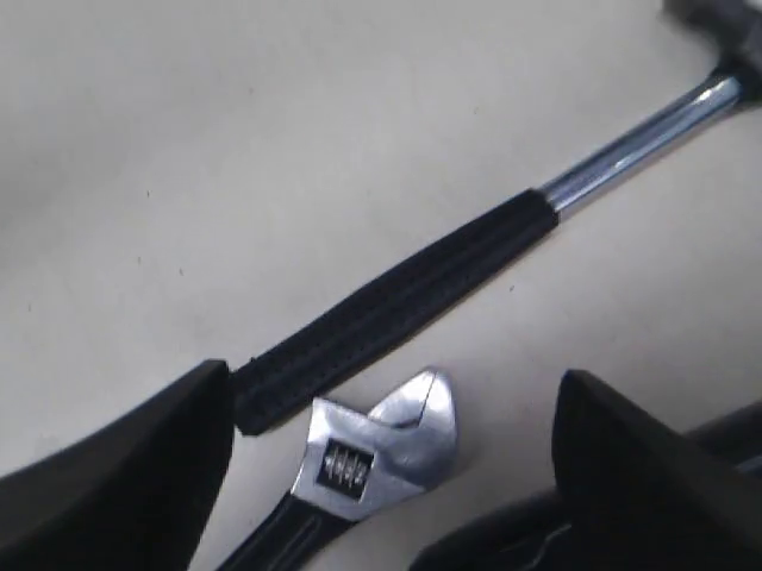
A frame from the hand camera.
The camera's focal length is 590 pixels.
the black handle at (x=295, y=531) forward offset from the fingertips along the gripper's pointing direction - 5.5 centimeters
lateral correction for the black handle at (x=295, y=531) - left
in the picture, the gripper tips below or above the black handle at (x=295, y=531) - above
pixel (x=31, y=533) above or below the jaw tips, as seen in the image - below
